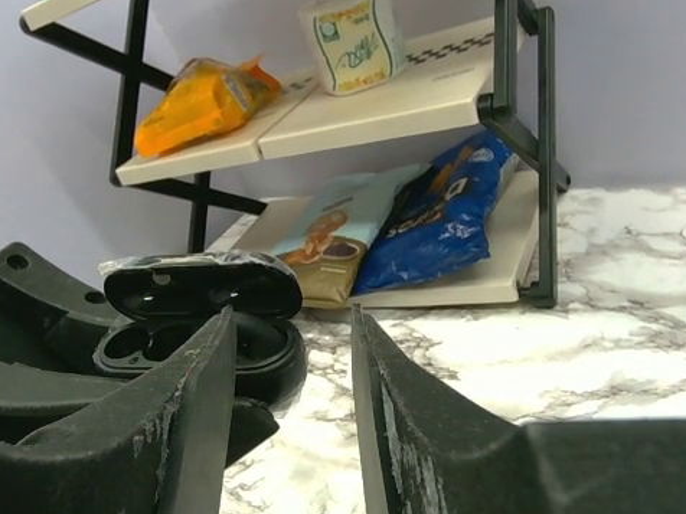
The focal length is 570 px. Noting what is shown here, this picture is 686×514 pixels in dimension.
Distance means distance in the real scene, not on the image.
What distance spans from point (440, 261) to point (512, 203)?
16.5 centimetres

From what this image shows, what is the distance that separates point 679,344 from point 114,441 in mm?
520

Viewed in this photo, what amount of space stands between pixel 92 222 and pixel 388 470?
852 mm

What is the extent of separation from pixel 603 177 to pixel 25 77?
0.77 m

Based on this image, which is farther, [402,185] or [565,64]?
[402,185]

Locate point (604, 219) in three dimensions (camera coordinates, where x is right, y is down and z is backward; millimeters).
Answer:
(297, -43, -656)

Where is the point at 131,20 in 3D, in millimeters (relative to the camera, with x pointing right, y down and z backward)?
(-275, -308, -718)

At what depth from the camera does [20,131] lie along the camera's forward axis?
74.8 cm

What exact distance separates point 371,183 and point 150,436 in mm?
719

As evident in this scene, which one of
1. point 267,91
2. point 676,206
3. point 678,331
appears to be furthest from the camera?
point 267,91

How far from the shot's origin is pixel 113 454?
6.1 centimetres

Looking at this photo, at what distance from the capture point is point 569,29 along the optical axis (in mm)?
621

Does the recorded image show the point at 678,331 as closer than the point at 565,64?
Yes

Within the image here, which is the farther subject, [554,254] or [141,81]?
[141,81]

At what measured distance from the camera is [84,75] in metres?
0.81

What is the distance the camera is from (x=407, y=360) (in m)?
0.11

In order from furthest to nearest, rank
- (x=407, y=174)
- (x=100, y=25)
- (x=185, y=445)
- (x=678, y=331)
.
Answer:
(x=100, y=25) → (x=407, y=174) → (x=678, y=331) → (x=185, y=445)

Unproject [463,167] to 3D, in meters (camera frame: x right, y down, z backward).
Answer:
(0.139, -0.104, -0.665)

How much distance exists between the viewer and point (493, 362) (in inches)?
21.36

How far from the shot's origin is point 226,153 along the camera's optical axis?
0.61m

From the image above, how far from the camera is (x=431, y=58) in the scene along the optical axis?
62.4 cm

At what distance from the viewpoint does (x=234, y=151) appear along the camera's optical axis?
0.60 m

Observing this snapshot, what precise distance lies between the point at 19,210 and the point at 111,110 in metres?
0.21
